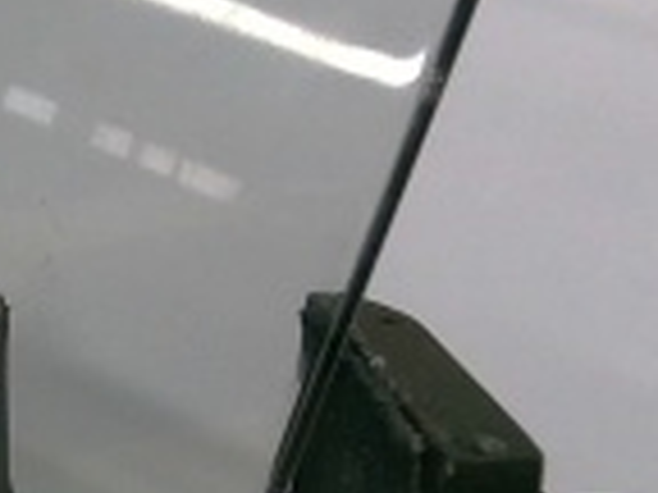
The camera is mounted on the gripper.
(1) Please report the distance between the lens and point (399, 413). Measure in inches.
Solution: Roughly 3.1 inches.
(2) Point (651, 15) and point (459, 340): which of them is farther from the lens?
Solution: Point (651, 15).
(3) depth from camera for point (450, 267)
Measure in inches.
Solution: Roughly 7.9 inches.
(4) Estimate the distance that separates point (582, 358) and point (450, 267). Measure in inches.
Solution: Roughly 1.1 inches.
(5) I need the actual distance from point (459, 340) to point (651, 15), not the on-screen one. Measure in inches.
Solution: Roughly 3.7 inches.
